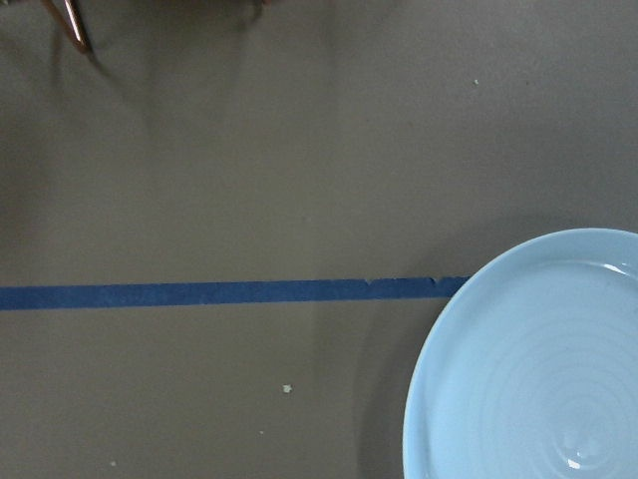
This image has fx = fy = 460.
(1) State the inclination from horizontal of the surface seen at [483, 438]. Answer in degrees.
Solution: 1
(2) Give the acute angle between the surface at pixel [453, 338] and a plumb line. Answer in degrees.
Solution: 69
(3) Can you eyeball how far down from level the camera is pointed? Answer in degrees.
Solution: 79
